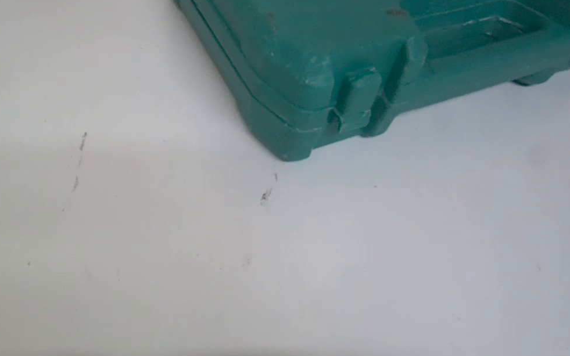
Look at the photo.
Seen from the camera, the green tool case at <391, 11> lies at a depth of 19.3cm.
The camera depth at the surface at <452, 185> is 21.3cm.
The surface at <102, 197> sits 17.1cm from the camera.
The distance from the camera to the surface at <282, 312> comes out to 15.4cm.
